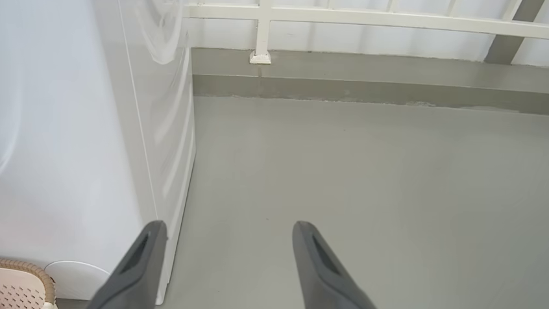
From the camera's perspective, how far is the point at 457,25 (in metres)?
1.17

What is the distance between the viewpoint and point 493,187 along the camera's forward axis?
840mm

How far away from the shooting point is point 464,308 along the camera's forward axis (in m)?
0.55

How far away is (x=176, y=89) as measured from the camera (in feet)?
1.70

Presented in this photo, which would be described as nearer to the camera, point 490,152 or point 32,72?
point 32,72

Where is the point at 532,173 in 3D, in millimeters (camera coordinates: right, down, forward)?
(645, 53, 904)

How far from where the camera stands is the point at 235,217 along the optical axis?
64.7 cm

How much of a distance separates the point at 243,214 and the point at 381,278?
28.2cm

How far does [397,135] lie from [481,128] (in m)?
0.28

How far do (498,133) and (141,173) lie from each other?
1.08m

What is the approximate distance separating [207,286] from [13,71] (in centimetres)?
40.8

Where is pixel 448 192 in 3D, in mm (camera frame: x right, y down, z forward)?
(395, 91, 802)

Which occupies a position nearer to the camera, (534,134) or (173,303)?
(173,303)

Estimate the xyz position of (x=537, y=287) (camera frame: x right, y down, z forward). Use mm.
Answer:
(468, 238, 606)

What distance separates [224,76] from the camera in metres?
1.06

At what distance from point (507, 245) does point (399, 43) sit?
0.86 m

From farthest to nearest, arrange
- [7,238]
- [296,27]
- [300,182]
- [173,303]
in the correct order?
[296,27] > [300,182] > [173,303] > [7,238]

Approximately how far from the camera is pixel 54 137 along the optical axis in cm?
26.0

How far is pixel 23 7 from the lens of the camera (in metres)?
0.20

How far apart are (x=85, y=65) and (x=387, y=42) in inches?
49.57

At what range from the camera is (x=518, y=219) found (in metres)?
0.75

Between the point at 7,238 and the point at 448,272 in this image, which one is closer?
the point at 7,238

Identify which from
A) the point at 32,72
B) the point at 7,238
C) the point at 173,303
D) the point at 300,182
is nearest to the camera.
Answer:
the point at 32,72
